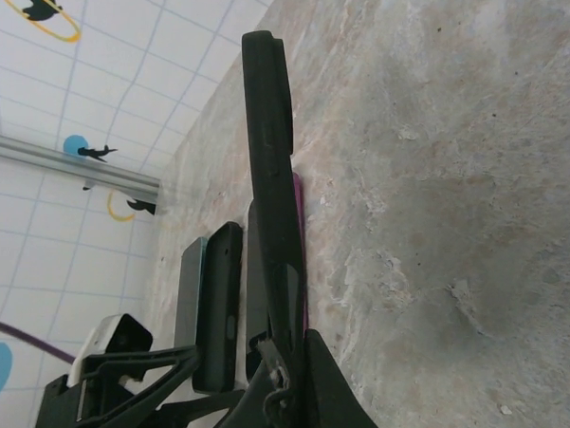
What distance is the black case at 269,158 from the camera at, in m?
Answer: 0.09
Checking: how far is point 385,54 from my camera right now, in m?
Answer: 0.23
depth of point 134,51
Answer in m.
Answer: 0.52
